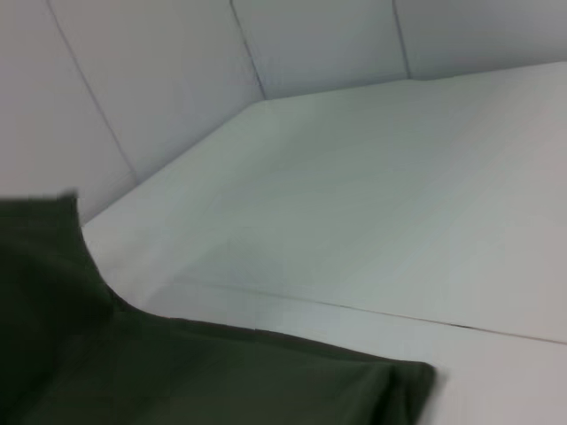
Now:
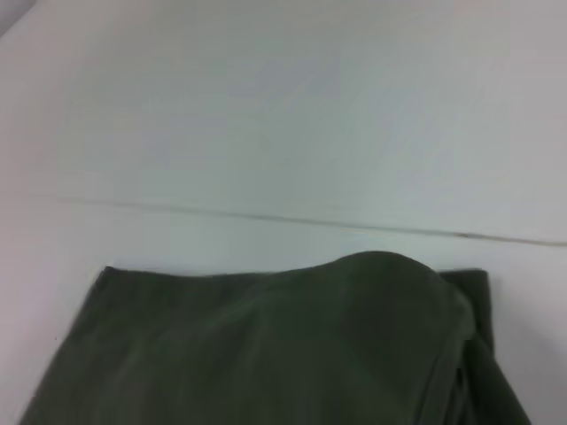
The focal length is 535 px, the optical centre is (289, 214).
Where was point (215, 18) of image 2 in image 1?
[314, 159]
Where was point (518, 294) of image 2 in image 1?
[481, 359]
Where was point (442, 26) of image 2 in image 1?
[481, 172]
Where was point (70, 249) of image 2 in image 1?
[174, 307]
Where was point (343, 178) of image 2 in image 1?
[376, 273]
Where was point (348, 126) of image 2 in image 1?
[390, 238]
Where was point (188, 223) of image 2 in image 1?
[258, 295]
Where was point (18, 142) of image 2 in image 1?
[156, 236]
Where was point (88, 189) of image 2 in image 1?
[196, 269]
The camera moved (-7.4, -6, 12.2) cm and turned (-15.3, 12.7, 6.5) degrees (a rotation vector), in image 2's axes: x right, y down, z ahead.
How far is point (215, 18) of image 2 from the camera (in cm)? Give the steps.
Same point in image 1: (314, 159)
Lens distortion: small
With the camera's turn undone = (314, 159) rotated by (15.3, -12.7, -6.5) degrees = (176, 9)
Shift in x = 176 - 215 = -39 px
Pixels from centre = 176 - 289 = -113 px
Depth = (focal length * move right - pixels from centre * move ahead) / shift = (535 * (-7.4) - (-113) * 12.2) / (-39) = (-3959 - (-1378.6)) / (-39) = -2580.4 / (-39) = 66.2 cm
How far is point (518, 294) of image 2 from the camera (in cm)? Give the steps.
Same point in image 1: (481, 359)
Lens distortion: small
With the camera's turn undone = (481, 359) rotated by (15.3, -12.7, -6.5) degrees = (357, 195)
Shift in x = 357 - 518 = -161 px
Pixels from centre = 357 - 289 = 68 px
Depth = (focal length * move right - pixels from centre * move ahead) / shift = (535 * (-7.4) - 68 * 12.2) / (-161) = (-3959 - 829.6) / (-161) = -4788.6 / (-161) = 29.7 cm
